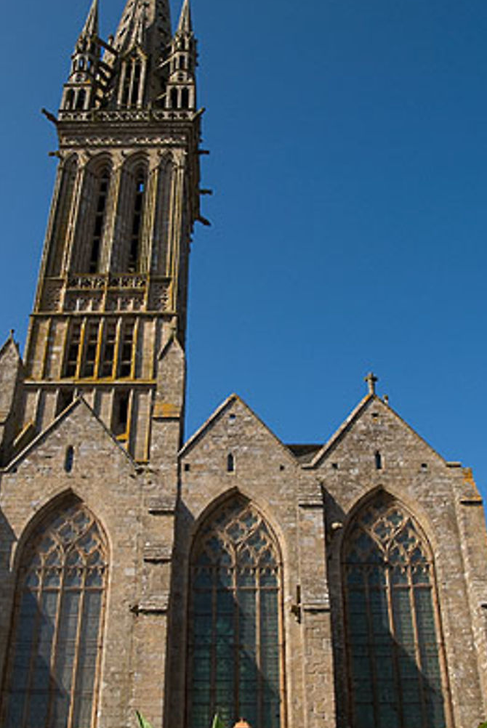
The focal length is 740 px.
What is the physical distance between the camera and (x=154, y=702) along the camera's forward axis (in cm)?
1620

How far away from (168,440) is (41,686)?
278 inches

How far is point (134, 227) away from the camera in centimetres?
3339

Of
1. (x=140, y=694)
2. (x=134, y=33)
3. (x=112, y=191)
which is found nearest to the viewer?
(x=140, y=694)

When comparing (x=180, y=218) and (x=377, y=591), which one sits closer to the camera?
(x=377, y=591)

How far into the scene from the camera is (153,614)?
17240mm

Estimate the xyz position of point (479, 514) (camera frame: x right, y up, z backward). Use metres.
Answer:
(6.21, -3.96, -19.51)

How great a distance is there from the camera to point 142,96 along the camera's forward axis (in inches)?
1458

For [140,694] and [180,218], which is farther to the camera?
[180,218]

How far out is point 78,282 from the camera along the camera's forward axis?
30503mm

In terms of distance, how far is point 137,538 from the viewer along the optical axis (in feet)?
63.3

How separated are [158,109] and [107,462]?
21.9 m

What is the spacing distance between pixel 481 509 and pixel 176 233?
18.1 m

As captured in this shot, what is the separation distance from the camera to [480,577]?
1850 centimetres

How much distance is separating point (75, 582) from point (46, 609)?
3.18ft

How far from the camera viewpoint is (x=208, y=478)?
66.1 feet

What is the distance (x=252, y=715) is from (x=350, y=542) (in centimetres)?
506

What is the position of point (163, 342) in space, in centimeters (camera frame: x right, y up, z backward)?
(-309, 82, -2873)

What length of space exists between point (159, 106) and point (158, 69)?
3.03m

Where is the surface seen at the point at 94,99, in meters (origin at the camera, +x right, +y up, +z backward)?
(-7.36, 13.02, -36.96)

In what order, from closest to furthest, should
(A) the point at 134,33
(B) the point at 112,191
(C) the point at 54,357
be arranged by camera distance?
(C) the point at 54,357 → (B) the point at 112,191 → (A) the point at 134,33

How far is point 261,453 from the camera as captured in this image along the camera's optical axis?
2069 centimetres

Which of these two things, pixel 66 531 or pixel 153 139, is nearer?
pixel 66 531
